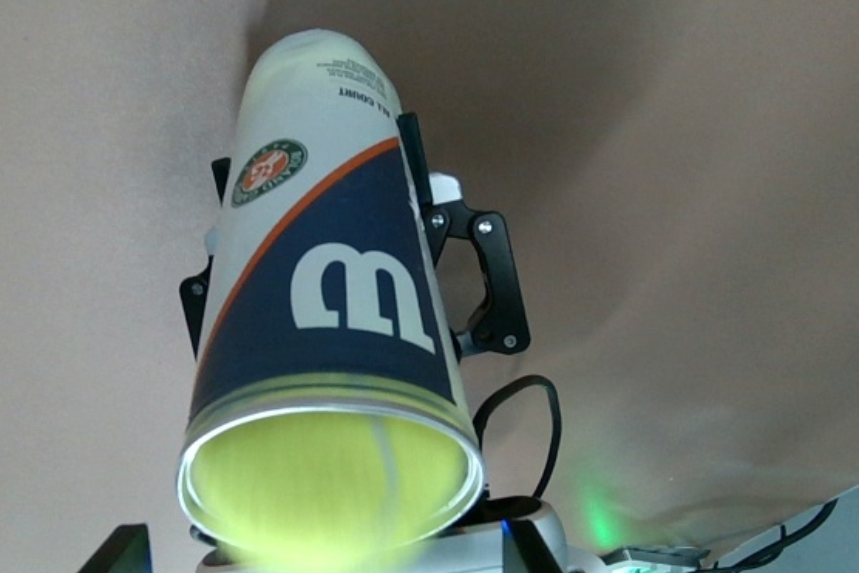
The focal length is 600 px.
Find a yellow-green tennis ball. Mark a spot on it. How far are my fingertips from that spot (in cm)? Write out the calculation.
Where the fingertips would meet: pixel (328, 532), depth ≈ 16.4 cm
Yellow-green tennis ball: pixel (319, 498), depth ≈ 15.4 cm
Forward = object depth - fingertip depth = 15.4 - 16.4 = -1.0 cm
Right of the fingertips ≈ -0.2 cm
Down from the fingertips ≈ -1.2 cm
Total distance = √(forward² + right² + down²) = √((-1.0)² + (-0.2)² + (-1.2)²) = 1.6 cm
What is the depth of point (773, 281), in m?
0.416
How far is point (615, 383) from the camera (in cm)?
49.6
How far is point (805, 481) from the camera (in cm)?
68.3
